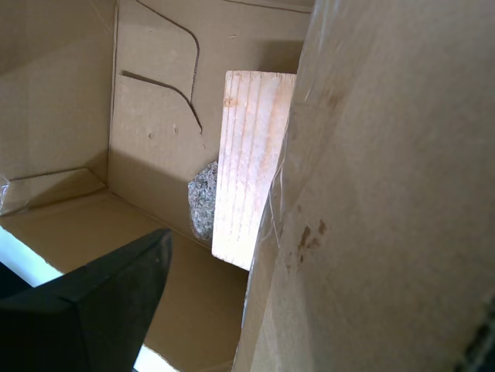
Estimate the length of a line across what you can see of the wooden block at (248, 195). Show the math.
Real size ≈ 12.2 cm
Opposite edges: (242, 267), (261, 72)
Size in the image = √((261 - 242)² + (267 - 72)²) = 196 px
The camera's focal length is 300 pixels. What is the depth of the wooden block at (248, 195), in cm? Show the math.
Depth = focal length · real size / size in the image = 300 · 12.2 / 196 = 18.7 cm
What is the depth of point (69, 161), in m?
0.273
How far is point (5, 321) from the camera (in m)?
0.041
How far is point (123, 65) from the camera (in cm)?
27.0
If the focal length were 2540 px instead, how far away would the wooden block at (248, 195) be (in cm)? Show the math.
Depth = focal length · real size / size in the image = 2540 · 12.2 / 196 = 158.1 cm
